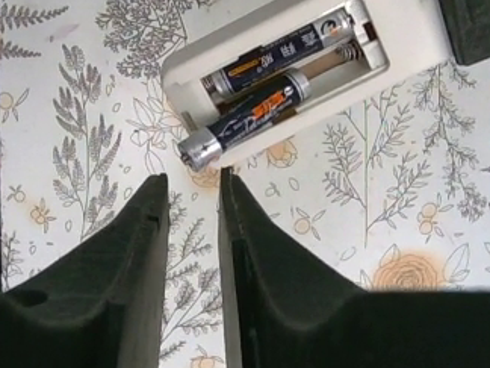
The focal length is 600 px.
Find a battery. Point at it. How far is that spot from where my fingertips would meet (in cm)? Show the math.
Where the fingertips would meet: pixel (193, 186), depth ≈ 14.9 cm
Battery: pixel (286, 88), depth ≈ 16.9 cm
Forward = object depth - fingertip depth = 16.9 - 14.9 = 2.0 cm
Right of the fingertips ≈ 2.6 cm
Down from the fingertips ≈ -2.5 cm
Distance = sqrt(forward^2 + right^2 + down^2) = sqrt(2.0^2 + 2.6^2 + (-2.5)^2) = 4.1 cm
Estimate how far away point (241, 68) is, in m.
0.170
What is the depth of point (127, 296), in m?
0.076
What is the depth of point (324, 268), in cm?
8.9
